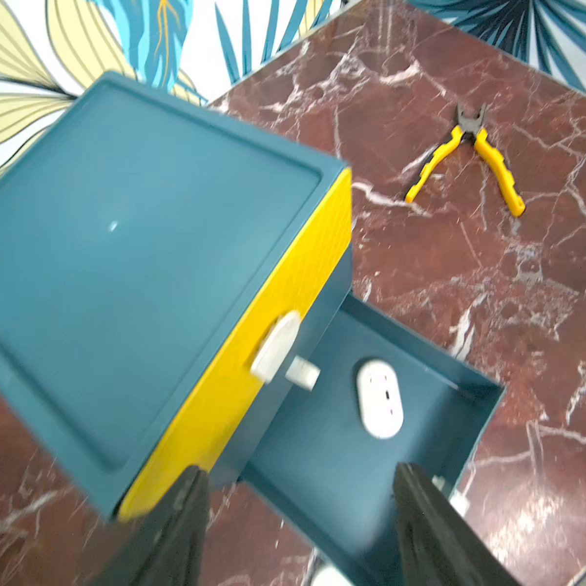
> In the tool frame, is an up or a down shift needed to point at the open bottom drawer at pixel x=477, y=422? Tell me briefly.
Move down.
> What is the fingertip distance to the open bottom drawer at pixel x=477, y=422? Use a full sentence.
The gap from the gripper tips to the open bottom drawer at pixel x=477, y=422 is around 254 mm.
